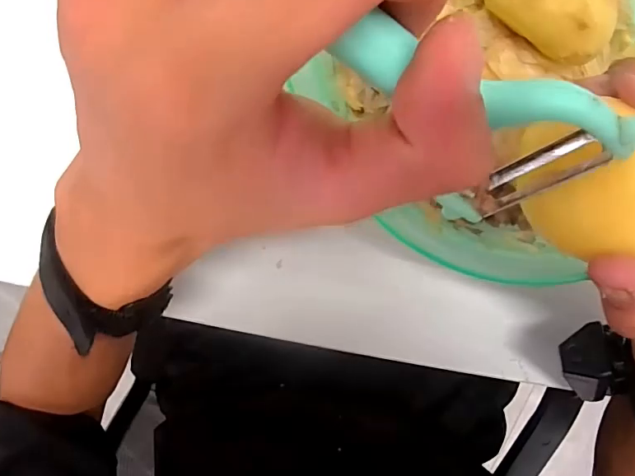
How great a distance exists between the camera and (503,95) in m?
0.11

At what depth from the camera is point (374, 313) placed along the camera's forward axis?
0.30 m

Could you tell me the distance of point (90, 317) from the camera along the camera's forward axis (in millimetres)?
183

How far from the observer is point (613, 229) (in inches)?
4.93

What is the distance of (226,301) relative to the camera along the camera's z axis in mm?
303

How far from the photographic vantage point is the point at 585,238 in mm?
131

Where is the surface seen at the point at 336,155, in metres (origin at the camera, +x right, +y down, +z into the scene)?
(0.004, -0.019, 0.116)

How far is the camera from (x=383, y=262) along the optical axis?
0.29 metres

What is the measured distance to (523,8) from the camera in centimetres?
19.7

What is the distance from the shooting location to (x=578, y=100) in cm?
10.4
